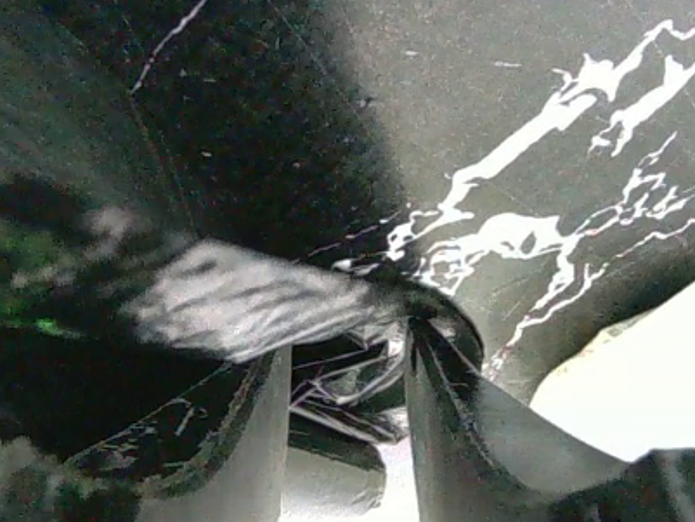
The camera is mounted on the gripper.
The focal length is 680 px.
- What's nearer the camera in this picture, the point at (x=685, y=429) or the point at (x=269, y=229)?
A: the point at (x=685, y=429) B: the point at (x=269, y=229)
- B
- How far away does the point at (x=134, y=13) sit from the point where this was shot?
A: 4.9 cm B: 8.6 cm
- B
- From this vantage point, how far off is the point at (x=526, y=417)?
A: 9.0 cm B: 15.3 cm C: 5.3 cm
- A
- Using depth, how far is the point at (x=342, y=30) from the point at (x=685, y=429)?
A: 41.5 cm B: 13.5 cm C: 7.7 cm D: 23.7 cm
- B
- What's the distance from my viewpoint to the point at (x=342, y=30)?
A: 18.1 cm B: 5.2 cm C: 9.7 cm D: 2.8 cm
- C
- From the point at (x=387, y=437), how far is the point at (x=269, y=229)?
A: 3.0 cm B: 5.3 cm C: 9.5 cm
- C
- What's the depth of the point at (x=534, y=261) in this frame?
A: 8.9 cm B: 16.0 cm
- B
